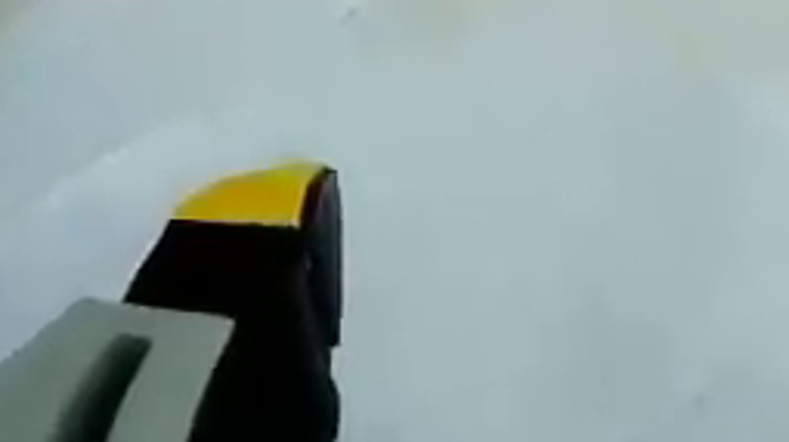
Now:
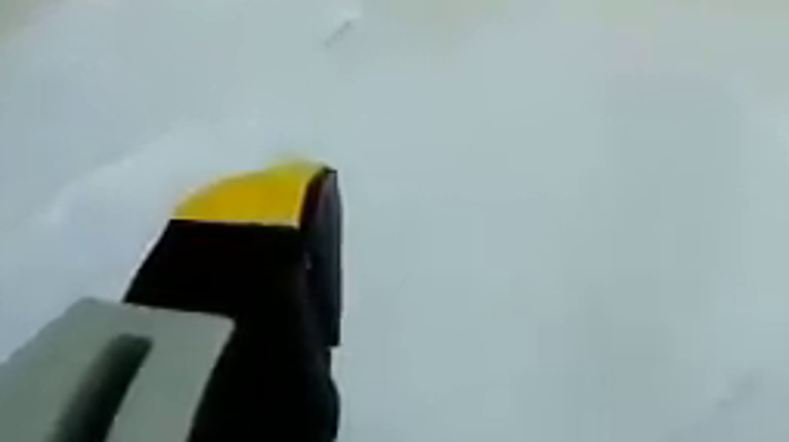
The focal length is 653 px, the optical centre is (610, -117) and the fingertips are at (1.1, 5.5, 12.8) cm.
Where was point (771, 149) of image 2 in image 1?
[772, 139]
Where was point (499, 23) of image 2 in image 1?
[505, 12]
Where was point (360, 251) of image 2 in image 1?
[359, 249]
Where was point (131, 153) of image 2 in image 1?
[132, 140]
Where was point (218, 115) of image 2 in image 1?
[219, 106]
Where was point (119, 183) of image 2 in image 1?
[119, 174]
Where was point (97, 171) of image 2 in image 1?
[98, 159]
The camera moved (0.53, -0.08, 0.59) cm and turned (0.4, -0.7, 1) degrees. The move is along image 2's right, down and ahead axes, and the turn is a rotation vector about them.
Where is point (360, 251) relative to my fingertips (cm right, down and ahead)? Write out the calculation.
Same point in image 1: (359, 249)
Lens distortion: too large to triangulate
Depth ≈ 17.2 cm
Right of the camera ≈ -7.9 cm
Down from the camera ≈ 11.7 cm
From the fingertips = (right, down, depth) - fingertips = (-7.9, 11.7, 17.2) - (1.1, 5.5, 12.8) = (-9.0, 6.2, 4.4) cm
Between the fingers? no
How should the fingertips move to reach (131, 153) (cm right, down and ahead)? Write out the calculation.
Same point in image 1: (132, 140)
Lens distortion: too large to triangulate
Depth ≈ 20.9 cm
Right of the camera ≈ -20.9 cm
Down from the camera ≈ 11.8 cm
From the fingertips = (right, down, depth) - fingertips = (-20.9, 11.8, 20.9) - (1.1, 5.5, 12.8) = (-22.0, 6.3, 8.1) cm
Between the fingers? no
